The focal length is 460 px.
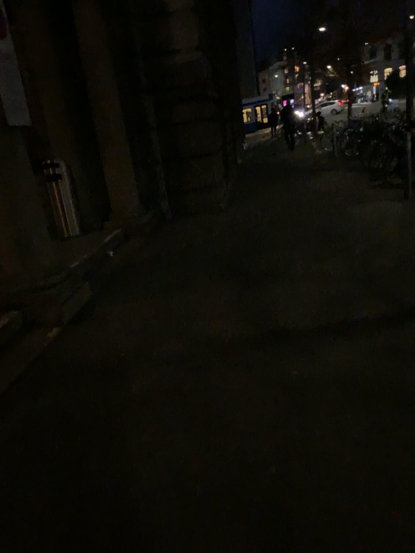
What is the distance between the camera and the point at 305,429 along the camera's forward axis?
85.0 inches

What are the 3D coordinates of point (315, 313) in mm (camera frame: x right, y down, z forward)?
(800, 314, 3355)

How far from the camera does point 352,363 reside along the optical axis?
266 centimetres

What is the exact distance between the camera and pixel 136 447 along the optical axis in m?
2.18

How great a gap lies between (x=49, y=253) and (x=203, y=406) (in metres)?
2.11

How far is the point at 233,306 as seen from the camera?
364 centimetres

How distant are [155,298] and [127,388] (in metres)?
1.41

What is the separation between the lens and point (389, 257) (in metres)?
4.25

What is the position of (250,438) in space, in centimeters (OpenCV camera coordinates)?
(21, 79, 215)

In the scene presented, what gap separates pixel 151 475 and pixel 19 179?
2520mm

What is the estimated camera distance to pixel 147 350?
10.2 ft

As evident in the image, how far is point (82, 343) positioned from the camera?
11.0 ft

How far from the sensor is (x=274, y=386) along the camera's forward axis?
2.54 m

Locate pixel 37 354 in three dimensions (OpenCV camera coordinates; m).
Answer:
(-1.20, 0.59, 3.23)

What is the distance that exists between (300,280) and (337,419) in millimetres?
1912

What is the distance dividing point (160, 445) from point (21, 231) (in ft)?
7.29

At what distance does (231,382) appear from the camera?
2623 mm
